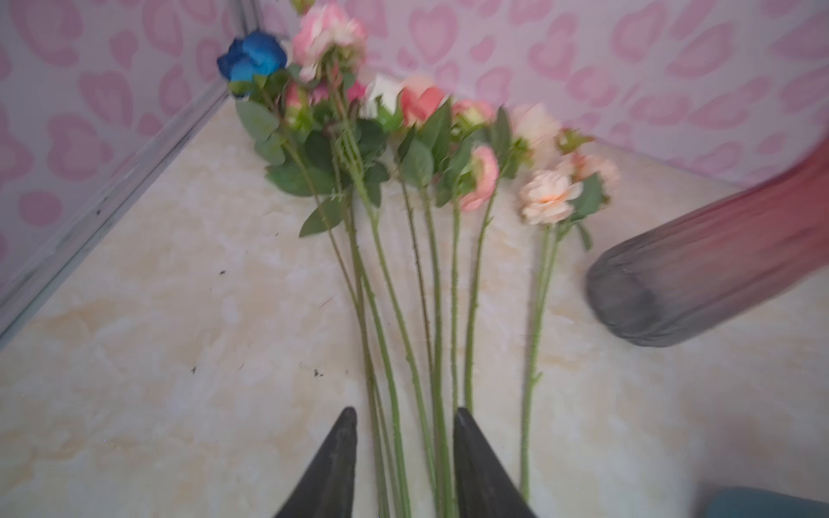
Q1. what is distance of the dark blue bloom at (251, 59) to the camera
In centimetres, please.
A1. 29.9 centimetres

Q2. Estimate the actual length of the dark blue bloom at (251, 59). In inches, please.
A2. 2.9 inches

